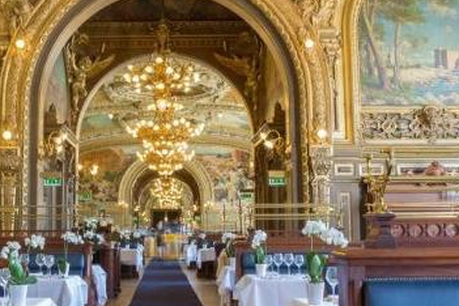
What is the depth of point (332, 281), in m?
6.104
